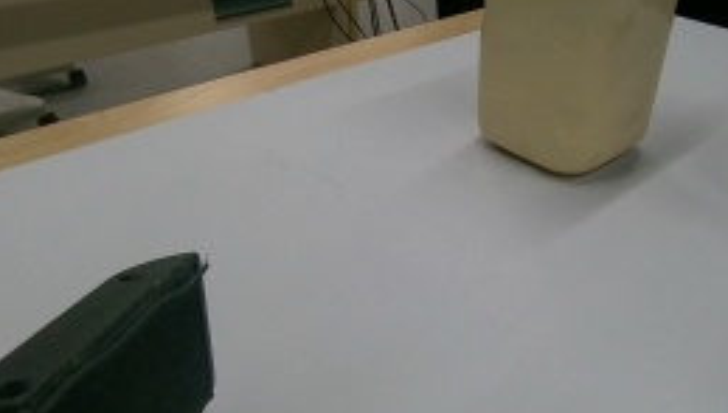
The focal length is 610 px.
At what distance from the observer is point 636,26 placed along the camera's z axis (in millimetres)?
281

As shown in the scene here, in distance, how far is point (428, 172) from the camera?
0.337 metres

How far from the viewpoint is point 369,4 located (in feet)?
5.474

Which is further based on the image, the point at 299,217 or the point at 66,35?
the point at 66,35

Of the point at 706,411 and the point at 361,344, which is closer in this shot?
the point at 706,411

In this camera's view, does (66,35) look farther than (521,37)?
Yes

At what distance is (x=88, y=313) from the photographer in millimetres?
77

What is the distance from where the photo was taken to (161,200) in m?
0.323

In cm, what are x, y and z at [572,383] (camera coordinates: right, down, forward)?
(7.4, 6.3, 20.7)

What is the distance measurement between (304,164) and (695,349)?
221 millimetres

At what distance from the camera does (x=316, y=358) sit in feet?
0.736

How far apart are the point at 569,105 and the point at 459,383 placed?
0.519 ft

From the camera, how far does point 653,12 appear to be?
11.23 inches

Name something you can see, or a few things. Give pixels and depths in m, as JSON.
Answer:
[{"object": "cup", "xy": [580, 40], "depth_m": 0.279}]

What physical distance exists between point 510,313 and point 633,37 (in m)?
0.150

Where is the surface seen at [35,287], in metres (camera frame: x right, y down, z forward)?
(-0.137, 0.035, 0.267)

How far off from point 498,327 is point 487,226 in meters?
0.070

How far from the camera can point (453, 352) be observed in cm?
22.3
